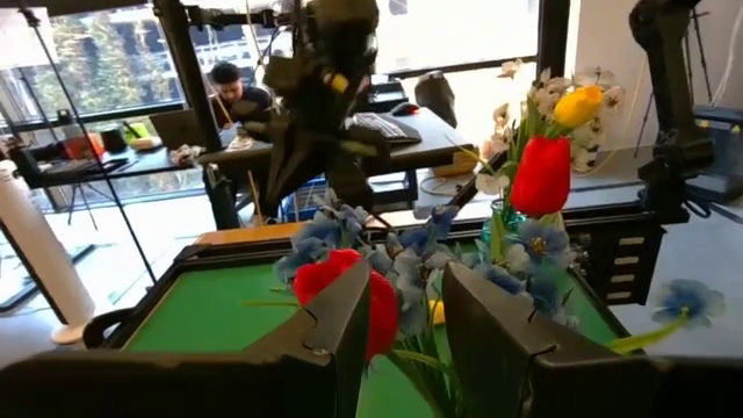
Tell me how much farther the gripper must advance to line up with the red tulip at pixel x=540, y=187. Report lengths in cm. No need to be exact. approx. 11 centimeters
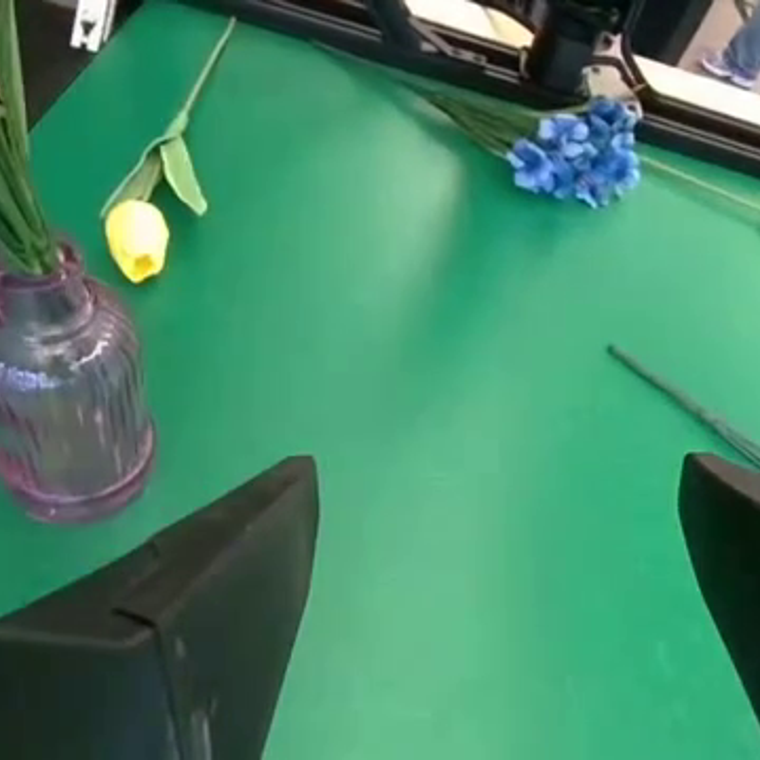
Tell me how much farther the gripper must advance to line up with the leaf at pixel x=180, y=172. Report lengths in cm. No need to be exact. approx. 35 centimeters
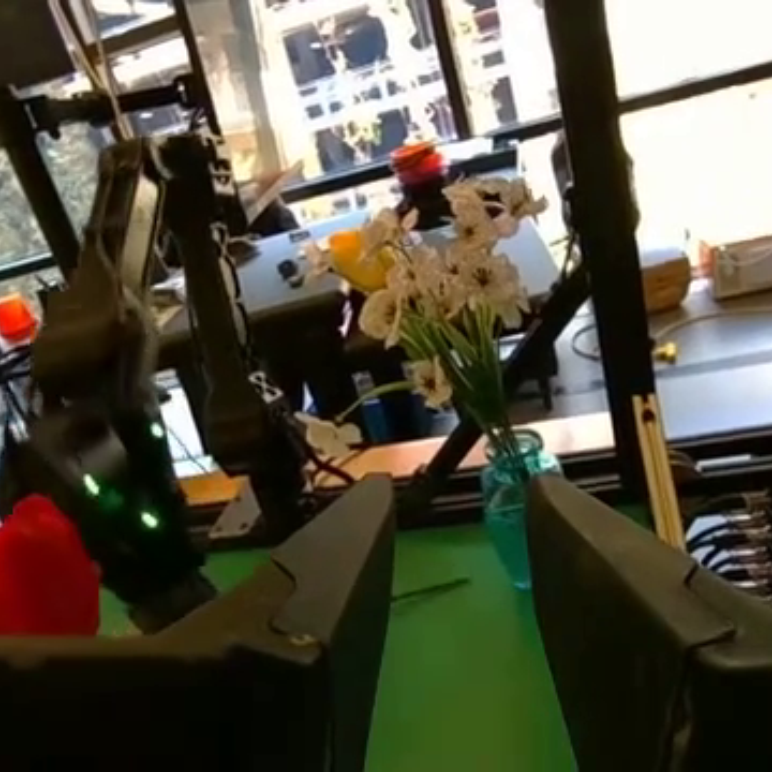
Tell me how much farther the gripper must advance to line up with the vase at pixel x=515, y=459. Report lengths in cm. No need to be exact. approx. 40 centimeters
